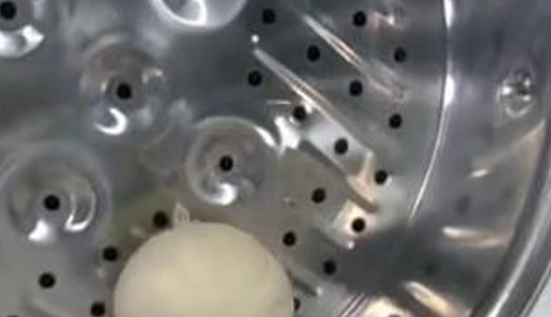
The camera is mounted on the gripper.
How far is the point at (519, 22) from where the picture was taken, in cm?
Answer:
23.1
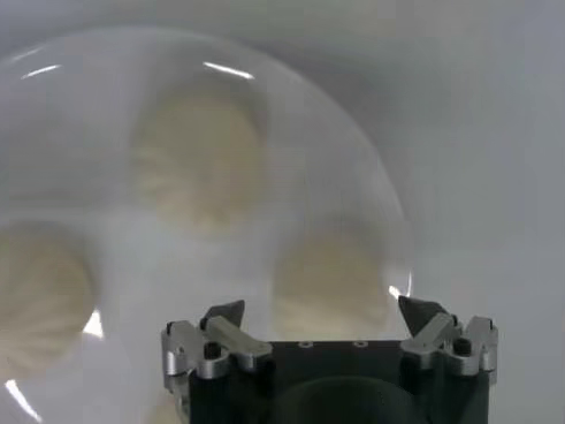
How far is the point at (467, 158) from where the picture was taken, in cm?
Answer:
29.3
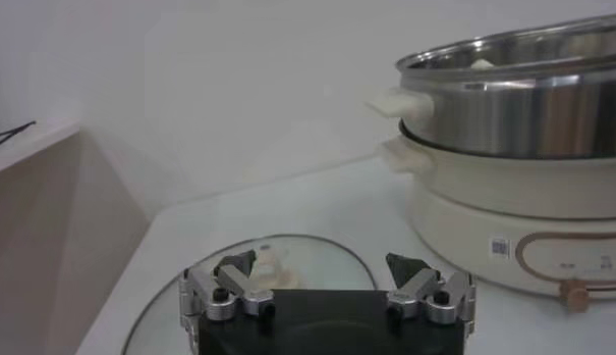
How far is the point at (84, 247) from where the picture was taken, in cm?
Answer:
72.4
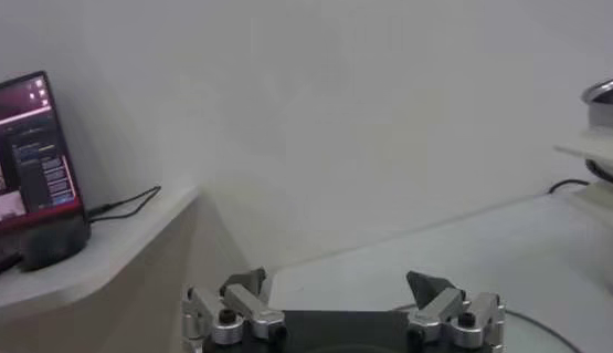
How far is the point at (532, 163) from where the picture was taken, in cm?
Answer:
62.7
